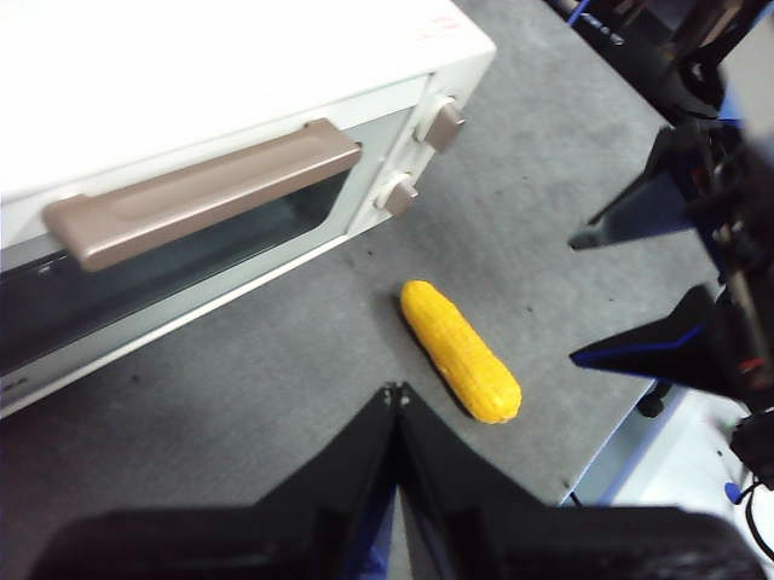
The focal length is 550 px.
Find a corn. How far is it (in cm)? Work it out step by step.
Location: (460, 352)
Opposite edges: (403, 283), (510, 419)
Apparent size = √((510 − 403)² + (419 − 283)²) = 173 px
Actual size ≈ 13.8 cm
Distance from the camera = focal length × actual size ÷ apparent size = 550 × 13.8 ÷ 173 = 43.9 cm
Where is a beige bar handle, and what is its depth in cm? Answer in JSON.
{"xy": [204, 195], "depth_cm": 21.3}
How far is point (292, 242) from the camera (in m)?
0.39
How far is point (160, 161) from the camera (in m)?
0.21
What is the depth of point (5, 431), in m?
0.32
